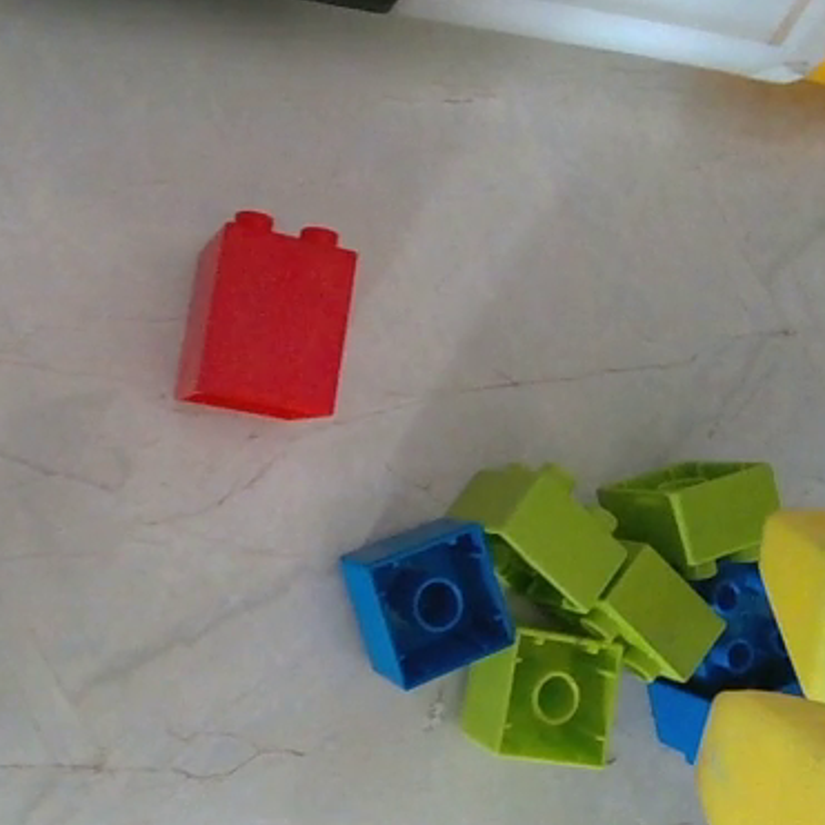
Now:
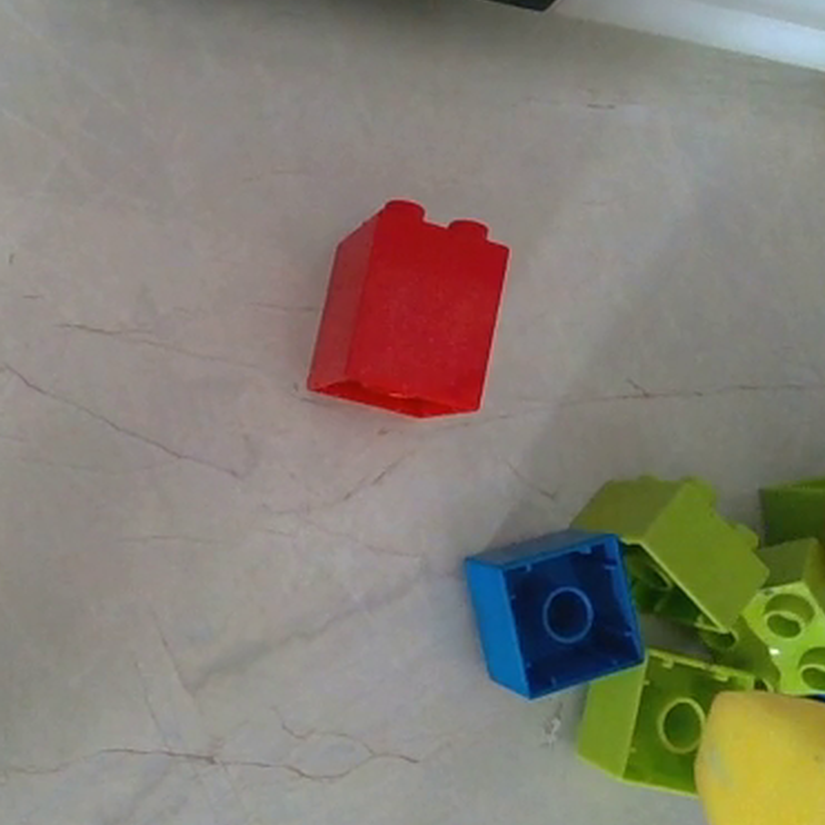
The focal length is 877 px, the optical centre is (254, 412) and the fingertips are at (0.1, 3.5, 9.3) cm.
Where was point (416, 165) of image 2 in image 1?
[276, 169]
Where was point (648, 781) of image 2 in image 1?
[525, 754]
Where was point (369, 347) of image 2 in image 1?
[224, 359]
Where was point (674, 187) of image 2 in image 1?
[535, 177]
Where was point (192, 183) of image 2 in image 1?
[48, 200]
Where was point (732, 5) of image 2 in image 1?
[571, 1]
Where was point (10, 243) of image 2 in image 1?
out of view
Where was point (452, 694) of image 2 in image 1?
[334, 687]
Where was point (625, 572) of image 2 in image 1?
[491, 559]
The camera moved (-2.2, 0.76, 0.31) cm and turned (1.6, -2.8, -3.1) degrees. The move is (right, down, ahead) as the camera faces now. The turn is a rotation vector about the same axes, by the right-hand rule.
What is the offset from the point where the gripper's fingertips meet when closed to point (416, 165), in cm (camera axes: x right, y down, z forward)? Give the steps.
In image 1: (276, 169)
Lens distortion: small
Without the rotation = (276, 169) rotated by (-1.6, 2.8, 3.1) degrees = (331, 197)
Disparity in x = 331 - 416 = -85 px
Pixels from centre = 331 - 254 = 77 px
Depth = (focal length * move right - pixels from centre * move ahead) / disparity = (877 * (-2.2) - 77 * 0.31) / (-85) = (-1929.4 - 23.87) / (-85) = -1953.27 / (-85) = 23.0 cm
Right of the camera = (x - centre x) * depth / focal length = (416 - 254) * 23.0 / 877 = 4.2 cm
Down from the camera = (y - centre y) * depth / focal length = (165 - 412) * 23.0 / 877 = -6.5 cm
From the fingertips = (right, down, depth) - fingertips = (4.2, -6.5, 23.0) - (0.1, 3.5, 9.3) = (4.1, -10.0, 13.7) cm
Between the fingers? no
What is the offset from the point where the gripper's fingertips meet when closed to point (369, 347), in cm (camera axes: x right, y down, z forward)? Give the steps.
In image 1: (224, 359)
Lens distortion: small
Without the rotation = (224, 359) rotated by (-1.6, 2.8, 3.1) degrees = (269, 383)
Disparity in x = 269 - 369 = -100 px
Pixels from centre = 269 - 254 = 15 px
Depth = (focal length * move right - pixels from centre * move ahead) / disparity = (877 * (-2.2) - 15 * 0.31) / (-100) = (-1929.4 - 4.65) / (-100) = -1934.05 / (-100) = 19.3 cm
Right of the camera = (x - centre x) * depth / focal length = (369 - 254) * 19.3 / 877 = 2.5 cm
Down from the camera = (y - centre y) * depth / focal length = (347 - 412) * 19.3 / 877 = -1.4 cm
From the fingertips = (right, down, depth) - fingertips = (2.5, -1.4, 19.3) - (0.1, 3.5, 9.3) = (2.4, -4.9, 10.0) cm
Between the fingers? no
